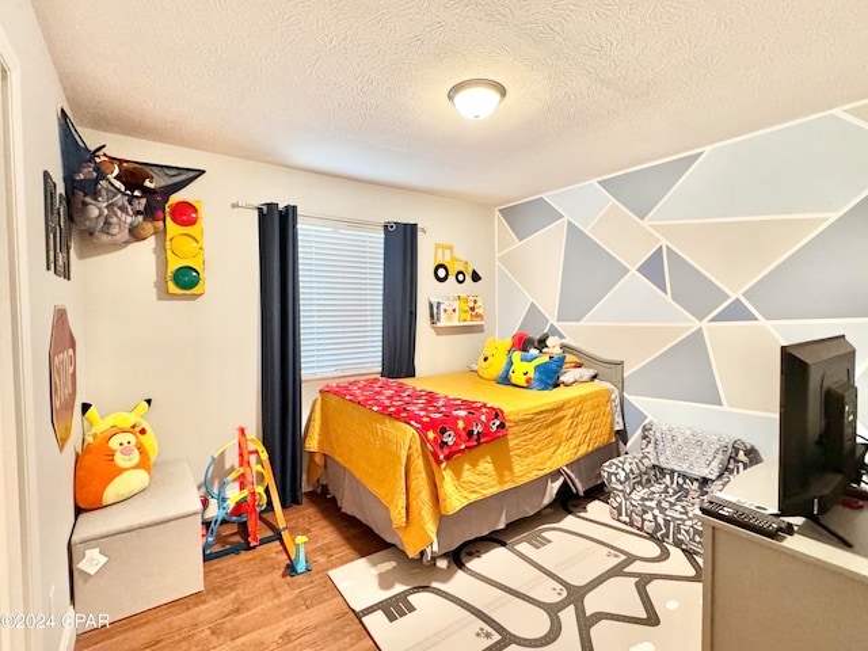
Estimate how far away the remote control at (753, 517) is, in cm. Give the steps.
Edges: (701, 502), (792, 534)
Physical size parallel to the image plane ≈ 29.6 cm
Size in pixels = √((792 − 701)² + (534 − 502)²) = 96 px
Focal length ≈ 400 px
Distance from the camera = focal length × physical size ÷ size in pixels = 400 × 29.6 ÷ 96 = 123.3 cm
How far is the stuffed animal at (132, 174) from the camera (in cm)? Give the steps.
Edges: (115, 176), (153, 176)
Physical size parallel to the image plane ≈ 21.0 cm
Size in pixels = 153 − 115 = 38 px
Distance from the camera = focal length × physical size ÷ size in pixels = 400 × 21.0 ÷ 38 = 221.1 cm
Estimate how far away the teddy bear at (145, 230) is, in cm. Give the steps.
Edges: (131, 237), (163, 220)
Physical size parallel to the image plane ≈ 20.6 cm
Size in pixels = √((163 − 131)² + (237 − 220)²) = 36 px
Distance from the camera = focal length × physical size ÷ size in pixels = 400 × 20.6 ÷ 36 = 228.9 cm
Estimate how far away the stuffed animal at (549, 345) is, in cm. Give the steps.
Edges: (536, 344), (563, 344)
Physical size parallel to the image plane ≈ 22.8 cm
Size in pixels = 563 − 536 = 27 px
Distance from the camera = focal length × physical size ÷ size in pixels = 400 × 22.8 ÷ 27 = 337.8 cm
